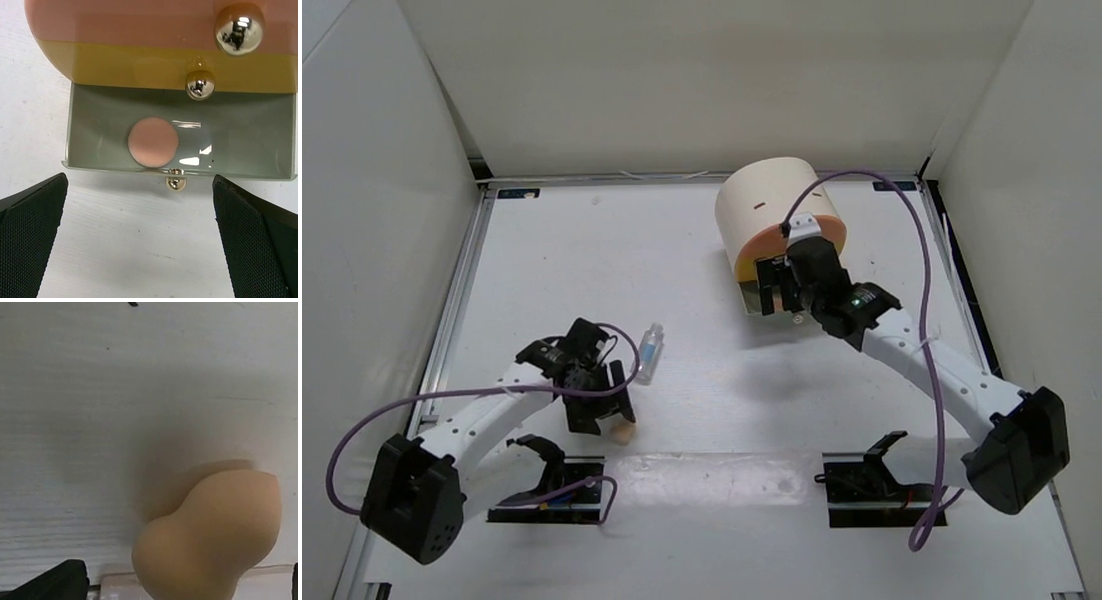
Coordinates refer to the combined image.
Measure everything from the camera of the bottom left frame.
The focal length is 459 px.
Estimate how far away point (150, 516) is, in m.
0.17
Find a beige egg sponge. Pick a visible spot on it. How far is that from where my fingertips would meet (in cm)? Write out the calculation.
Where the fingertips would meet: pixel (186, 572), depth: about 14.9 cm
Beige egg sponge: pixel (206, 540), depth: about 14.7 cm
Ahead = object depth - fingertip depth = 14.7 - 14.9 = -0.2 cm
Right of the fingertips: about 0.6 cm
Down from the fingertips: about -1.1 cm
Distance = sqrt(ahead^2 + right^2 + down^2) = sqrt((-0.2)^2 + 0.6^2 + (-1.1)^2) = 1.3 cm
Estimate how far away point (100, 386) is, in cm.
12.5
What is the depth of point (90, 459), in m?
0.14
